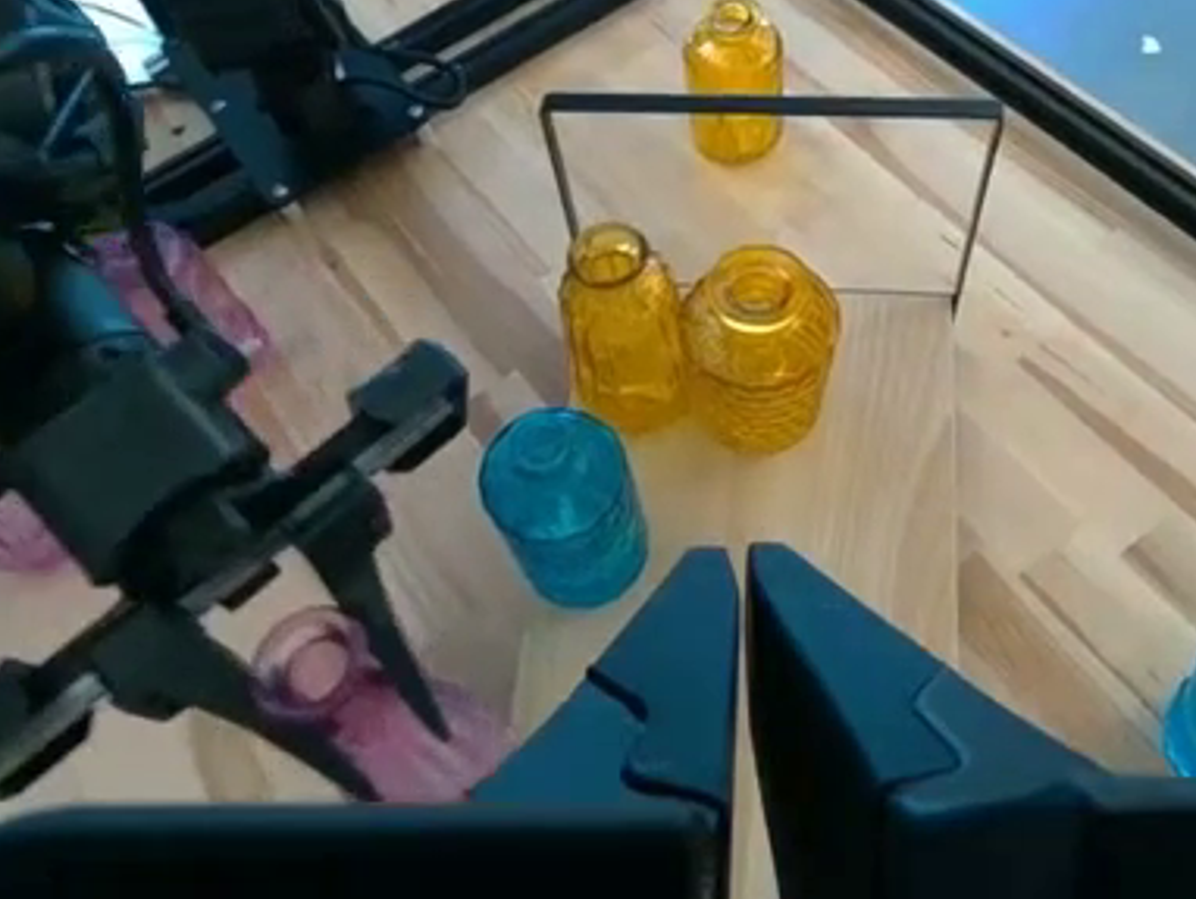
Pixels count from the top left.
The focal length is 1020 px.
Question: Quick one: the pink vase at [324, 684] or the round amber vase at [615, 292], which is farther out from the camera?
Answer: the round amber vase

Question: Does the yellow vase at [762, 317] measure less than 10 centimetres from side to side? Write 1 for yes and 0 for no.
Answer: 1

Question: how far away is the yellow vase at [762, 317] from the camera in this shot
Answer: about 0.432 metres

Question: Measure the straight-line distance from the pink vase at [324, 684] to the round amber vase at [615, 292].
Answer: about 0.217 metres

